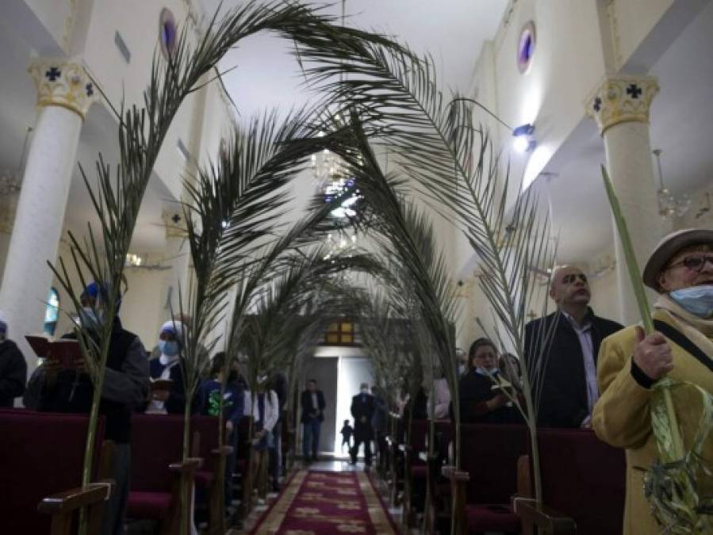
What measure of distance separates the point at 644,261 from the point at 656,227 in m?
0.48

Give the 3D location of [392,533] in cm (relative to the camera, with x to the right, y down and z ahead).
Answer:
(31, 229, 483)

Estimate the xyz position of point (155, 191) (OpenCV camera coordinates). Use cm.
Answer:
(-388, -147, 1086)

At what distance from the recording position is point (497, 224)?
264 centimetres

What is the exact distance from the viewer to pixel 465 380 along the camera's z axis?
427 cm

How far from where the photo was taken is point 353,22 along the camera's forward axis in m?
11.7

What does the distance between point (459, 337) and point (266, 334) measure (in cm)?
1049

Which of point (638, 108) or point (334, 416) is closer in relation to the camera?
point (638, 108)

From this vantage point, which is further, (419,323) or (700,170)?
(700,170)

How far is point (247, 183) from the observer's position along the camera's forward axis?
3334mm

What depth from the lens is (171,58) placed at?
239 centimetres

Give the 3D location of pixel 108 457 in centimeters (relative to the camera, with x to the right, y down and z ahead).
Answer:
(-101, 78, 229)

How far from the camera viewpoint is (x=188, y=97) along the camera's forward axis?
442 inches

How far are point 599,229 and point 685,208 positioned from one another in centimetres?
319

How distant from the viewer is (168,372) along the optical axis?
457cm

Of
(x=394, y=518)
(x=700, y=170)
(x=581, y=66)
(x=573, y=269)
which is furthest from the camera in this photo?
(x=700, y=170)

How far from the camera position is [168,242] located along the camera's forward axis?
11.3 m

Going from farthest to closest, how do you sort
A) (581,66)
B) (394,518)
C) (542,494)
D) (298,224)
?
(581,66), (394,518), (298,224), (542,494)

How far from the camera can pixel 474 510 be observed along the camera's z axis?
3.20m

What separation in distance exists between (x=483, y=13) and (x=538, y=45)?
8.30 ft

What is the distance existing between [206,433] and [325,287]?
2.70m

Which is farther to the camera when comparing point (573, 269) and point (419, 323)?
point (419, 323)

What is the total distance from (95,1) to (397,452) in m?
6.67
